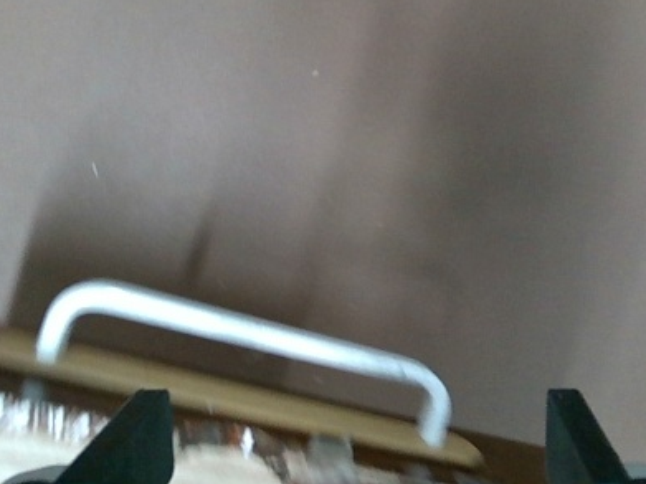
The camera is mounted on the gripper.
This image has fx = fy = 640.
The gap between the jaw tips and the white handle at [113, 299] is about 7.8 in.
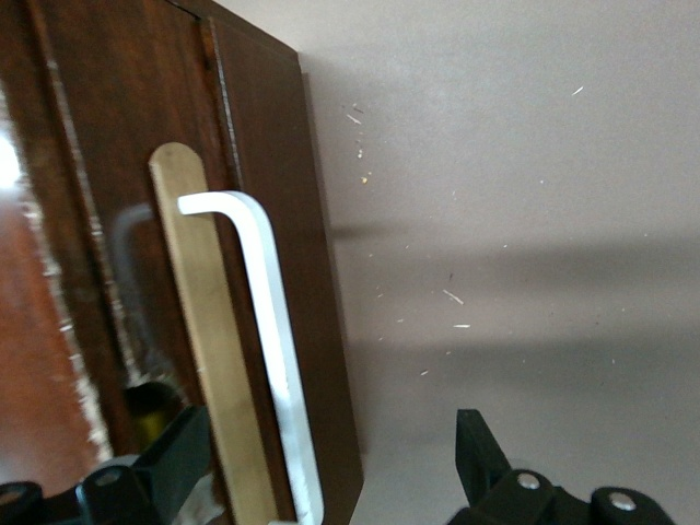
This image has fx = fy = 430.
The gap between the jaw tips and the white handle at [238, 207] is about 3.6 in.
